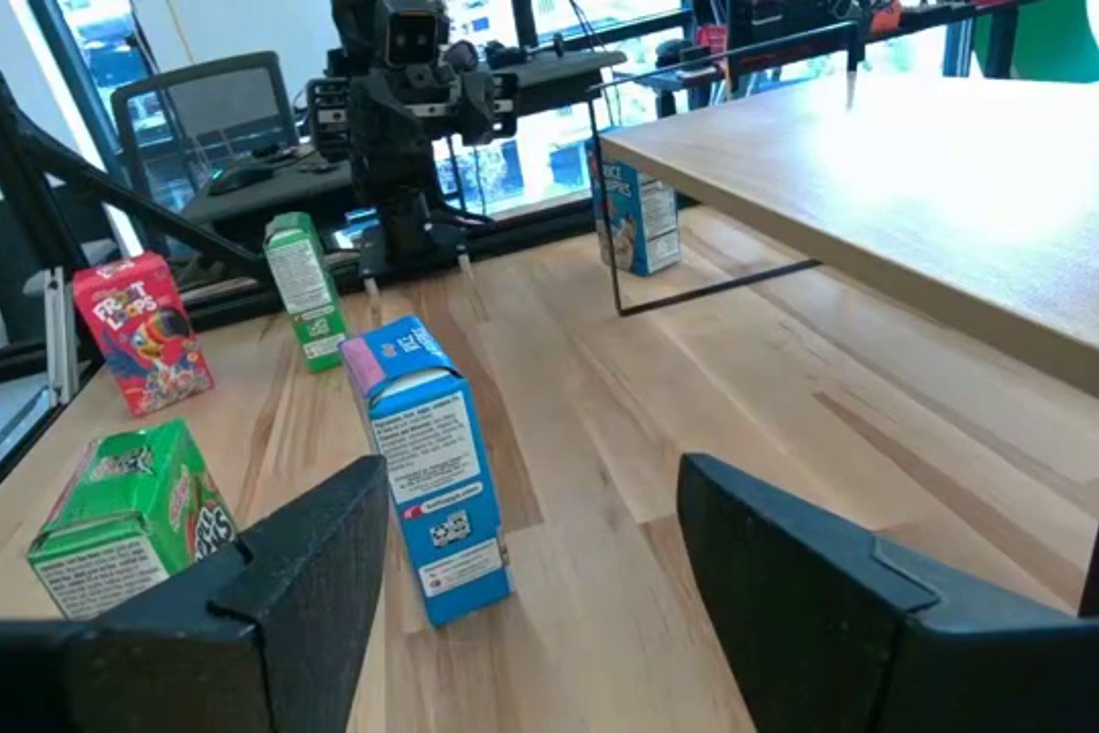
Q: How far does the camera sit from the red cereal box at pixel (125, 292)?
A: 54.5 cm
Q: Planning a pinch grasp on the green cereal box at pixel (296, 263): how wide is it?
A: 4.2 cm
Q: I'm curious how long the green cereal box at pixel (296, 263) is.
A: 13.6 cm
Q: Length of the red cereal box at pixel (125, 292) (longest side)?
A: 12.9 cm
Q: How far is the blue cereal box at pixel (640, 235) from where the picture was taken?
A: 58.4 cm
